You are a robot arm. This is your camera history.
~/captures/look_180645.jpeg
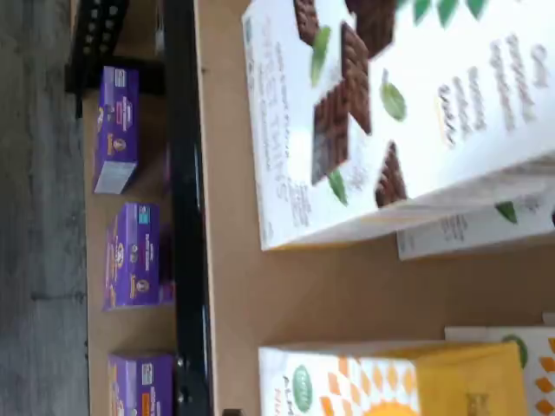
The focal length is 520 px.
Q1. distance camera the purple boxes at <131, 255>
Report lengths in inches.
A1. approx. 27.9 inches

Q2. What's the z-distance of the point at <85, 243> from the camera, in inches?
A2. approx. 37.7 inches

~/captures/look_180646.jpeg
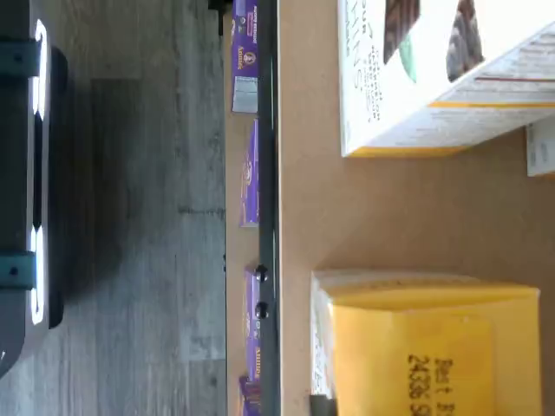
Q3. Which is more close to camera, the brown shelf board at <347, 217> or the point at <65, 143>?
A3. the brown shelf board at <347, 217>

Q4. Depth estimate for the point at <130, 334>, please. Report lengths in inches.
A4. approx. 37.1 inches

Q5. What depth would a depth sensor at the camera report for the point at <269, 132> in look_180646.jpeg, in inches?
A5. approx. 11.1 inches

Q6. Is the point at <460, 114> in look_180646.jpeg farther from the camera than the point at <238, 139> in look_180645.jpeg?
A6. nope

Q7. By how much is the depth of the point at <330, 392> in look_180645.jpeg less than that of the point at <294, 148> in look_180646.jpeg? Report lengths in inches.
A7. 1.6 inches

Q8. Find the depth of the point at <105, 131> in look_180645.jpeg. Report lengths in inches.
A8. approx. 28.9 inches

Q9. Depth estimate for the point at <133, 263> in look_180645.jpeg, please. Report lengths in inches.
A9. approx. 27.8 inches

